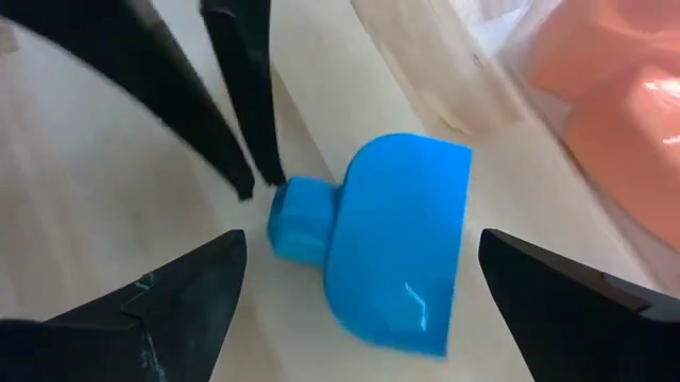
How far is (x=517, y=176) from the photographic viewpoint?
138 millimetres

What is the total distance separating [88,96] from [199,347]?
11.3cm

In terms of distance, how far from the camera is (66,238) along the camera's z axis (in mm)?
120

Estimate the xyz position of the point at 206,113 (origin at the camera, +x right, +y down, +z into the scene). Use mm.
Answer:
(-31, -17, 80)

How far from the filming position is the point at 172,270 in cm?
7.5

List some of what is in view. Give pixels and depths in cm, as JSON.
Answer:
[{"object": "block", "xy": [400, 255], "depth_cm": 9.1}]

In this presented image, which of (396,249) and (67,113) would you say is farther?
(67,113)

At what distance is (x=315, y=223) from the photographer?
9.7 centimetres

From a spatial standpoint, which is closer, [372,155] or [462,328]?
[372,155]

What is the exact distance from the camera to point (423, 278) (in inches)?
3.51

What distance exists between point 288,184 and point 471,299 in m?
0.079

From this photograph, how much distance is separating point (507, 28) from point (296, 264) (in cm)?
13.9

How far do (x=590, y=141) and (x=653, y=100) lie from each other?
23 millimetres

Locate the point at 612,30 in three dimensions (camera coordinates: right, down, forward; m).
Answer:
(0.089, -0.052, 0.111)

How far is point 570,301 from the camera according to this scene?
0.072 m

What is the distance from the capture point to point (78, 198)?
12.3 centimetres

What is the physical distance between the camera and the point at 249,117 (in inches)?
3.35

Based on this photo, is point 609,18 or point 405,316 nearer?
point 405,316
